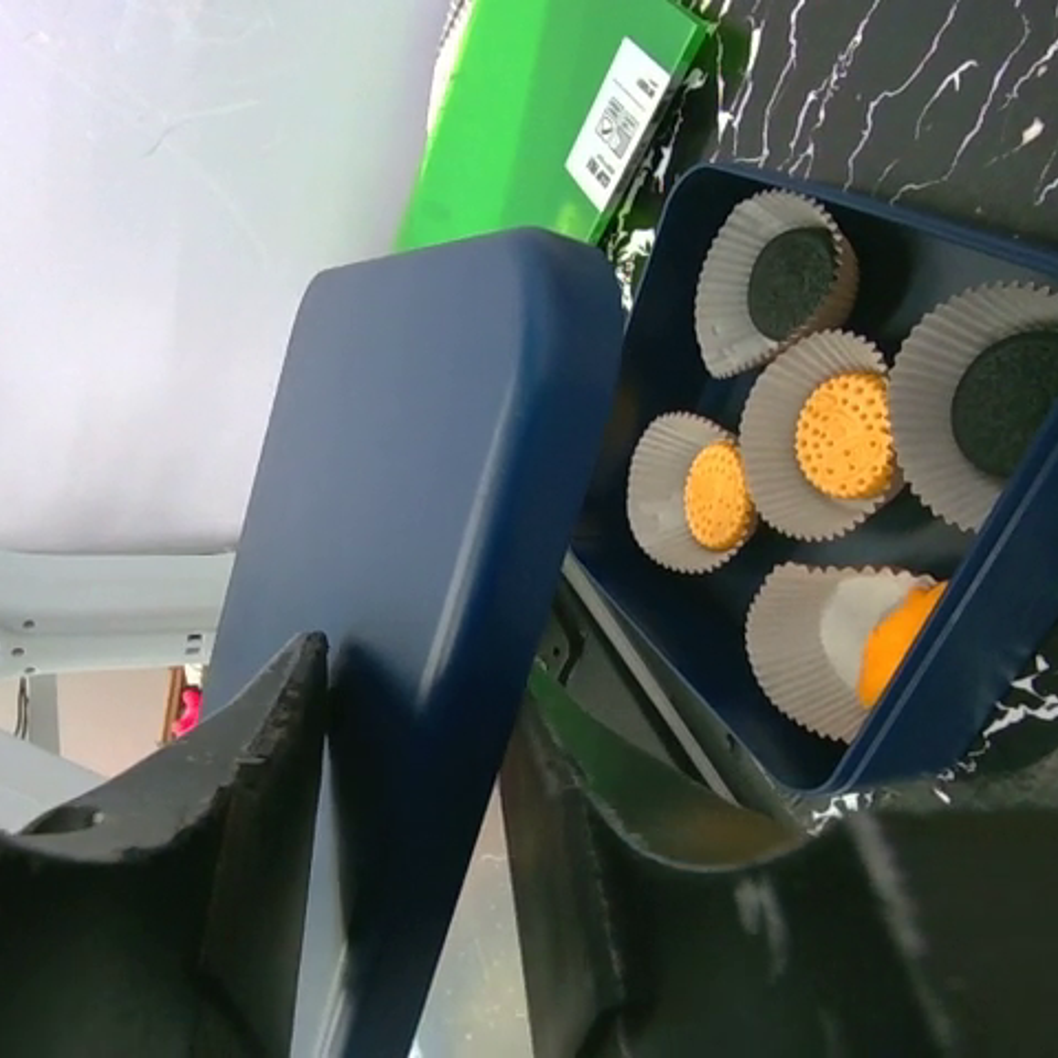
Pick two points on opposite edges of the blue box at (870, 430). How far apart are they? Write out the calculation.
True size ≈ 18.9 cm
Edges: (774, 777), (931, 216)
Size in the image = sqrt((931 - 774)^2 + (777 - 216)^2) = 583 px
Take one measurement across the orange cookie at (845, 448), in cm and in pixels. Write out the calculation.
True size ≈ 4.7 cm
Edges: (845, 375), (845, 499)
Size in the image = 499 - 375 = 124 px
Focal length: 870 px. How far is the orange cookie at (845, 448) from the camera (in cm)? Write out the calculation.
Distance = focal length * true size / size in the image = 870 * 4.7 / 124 = 33.0 cm
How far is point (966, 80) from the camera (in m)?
0.29
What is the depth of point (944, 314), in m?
0.28
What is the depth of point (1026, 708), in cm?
28.2
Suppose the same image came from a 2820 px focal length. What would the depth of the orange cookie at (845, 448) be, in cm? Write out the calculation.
Distance = focal length * true size / size in the image = 2820 * 4.7 / 124 = 106.9 cm
